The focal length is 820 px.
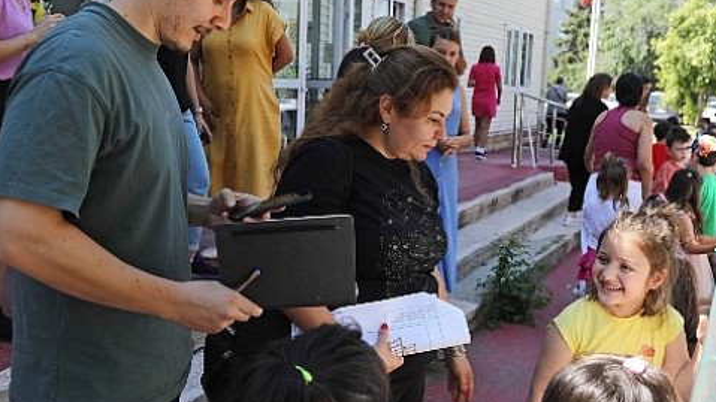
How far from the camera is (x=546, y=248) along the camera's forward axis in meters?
7.61

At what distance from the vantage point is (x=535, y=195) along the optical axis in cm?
1021

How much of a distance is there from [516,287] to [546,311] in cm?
73

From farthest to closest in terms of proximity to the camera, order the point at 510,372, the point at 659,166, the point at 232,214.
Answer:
the point at 659,166, the point at 510,372, the point at 232,214

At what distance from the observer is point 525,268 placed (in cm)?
655

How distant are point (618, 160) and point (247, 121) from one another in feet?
9.27

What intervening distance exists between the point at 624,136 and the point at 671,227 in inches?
124

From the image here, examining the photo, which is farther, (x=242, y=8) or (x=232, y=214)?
(x=242, y=8)

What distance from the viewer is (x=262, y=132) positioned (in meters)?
4.18

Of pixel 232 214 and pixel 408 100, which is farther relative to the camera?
pixel 408 100

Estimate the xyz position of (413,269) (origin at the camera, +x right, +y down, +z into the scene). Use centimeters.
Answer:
(15, 19, 227)

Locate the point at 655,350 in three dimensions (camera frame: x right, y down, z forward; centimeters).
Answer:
(104, 52, 289)

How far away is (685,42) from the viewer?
82.8 ft

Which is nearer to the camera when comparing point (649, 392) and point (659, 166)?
point (649, 392)

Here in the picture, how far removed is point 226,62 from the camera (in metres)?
4.08

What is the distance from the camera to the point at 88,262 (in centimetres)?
134

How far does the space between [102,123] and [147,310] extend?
330 millimetres

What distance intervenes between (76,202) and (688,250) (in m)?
4.21

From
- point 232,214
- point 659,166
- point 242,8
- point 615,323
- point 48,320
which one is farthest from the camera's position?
point 659,166

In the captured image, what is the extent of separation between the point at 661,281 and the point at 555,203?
22.1 ft

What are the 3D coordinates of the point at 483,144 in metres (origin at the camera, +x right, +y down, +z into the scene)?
(2.01, -0.91, 13.13)

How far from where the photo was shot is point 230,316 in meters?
1.41

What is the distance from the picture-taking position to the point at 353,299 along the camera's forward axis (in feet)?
5.33
